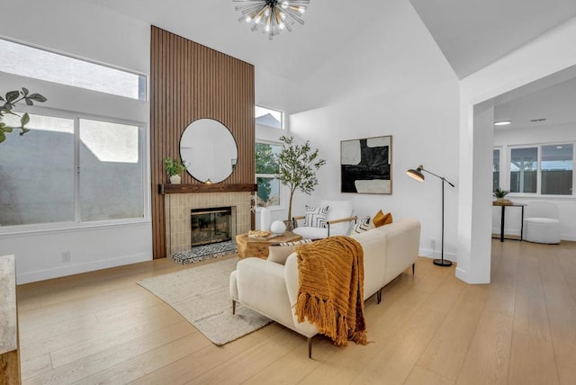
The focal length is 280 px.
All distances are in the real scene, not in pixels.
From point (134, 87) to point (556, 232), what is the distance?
779 centimetres

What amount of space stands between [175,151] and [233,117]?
4.52 feet

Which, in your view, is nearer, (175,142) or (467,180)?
(467,180)

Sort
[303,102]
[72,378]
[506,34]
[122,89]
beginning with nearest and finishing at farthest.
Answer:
[72,378]
[506,34]
[122,89]
[303,102]

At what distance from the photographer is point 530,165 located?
20.1ft

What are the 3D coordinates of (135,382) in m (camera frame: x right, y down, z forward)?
(-0.93, 1.16, 1.69)

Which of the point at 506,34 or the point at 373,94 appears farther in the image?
the point at 373,94

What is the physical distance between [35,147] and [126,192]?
1.13 meters

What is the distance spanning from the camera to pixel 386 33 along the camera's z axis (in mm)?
5074

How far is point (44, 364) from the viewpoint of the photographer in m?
1.85

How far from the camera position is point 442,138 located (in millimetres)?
4246

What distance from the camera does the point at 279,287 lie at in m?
2.00

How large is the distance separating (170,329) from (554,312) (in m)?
3.47

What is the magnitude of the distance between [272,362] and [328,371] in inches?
15.0

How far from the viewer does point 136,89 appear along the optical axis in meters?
4.17

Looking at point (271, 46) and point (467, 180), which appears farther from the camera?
point (271, 46)

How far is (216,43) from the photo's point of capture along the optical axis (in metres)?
4.89

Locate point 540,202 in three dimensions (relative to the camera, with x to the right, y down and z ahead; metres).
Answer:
(5.28, 0.22, 5.80)

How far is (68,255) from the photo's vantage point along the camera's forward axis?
3.54 m

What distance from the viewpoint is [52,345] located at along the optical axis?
206cm

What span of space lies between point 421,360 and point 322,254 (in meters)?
1.00

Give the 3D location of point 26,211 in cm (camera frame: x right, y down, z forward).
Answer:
(-311, 23, 330)

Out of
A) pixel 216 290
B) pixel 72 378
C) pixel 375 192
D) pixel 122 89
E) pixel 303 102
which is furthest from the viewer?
pixel 303 102
